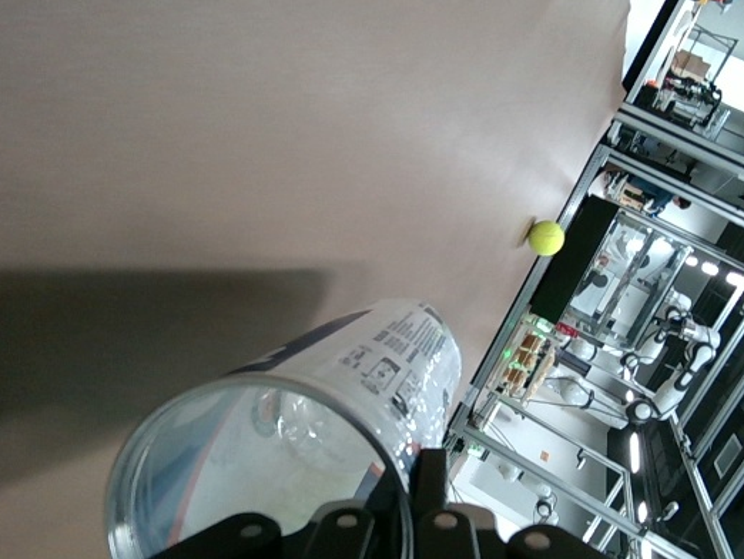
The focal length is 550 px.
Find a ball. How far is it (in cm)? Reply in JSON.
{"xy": [546, 236], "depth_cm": 107.5}
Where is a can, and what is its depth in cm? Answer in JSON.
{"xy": [298, 431], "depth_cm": 21.6}
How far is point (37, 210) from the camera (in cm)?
13.4
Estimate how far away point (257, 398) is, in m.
0.200
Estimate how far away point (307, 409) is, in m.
0.223
